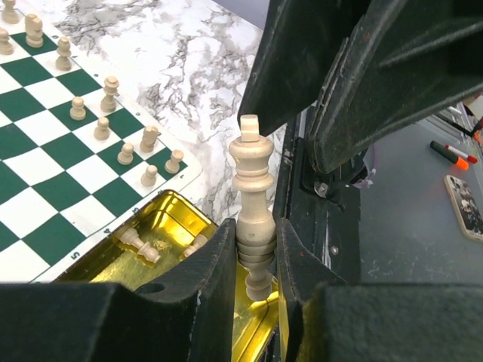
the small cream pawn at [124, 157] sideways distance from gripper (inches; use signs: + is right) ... -6.3
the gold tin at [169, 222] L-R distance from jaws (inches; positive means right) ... -4.2
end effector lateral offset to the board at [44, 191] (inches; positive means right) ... -8.5
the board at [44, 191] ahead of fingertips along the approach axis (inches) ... 4.7
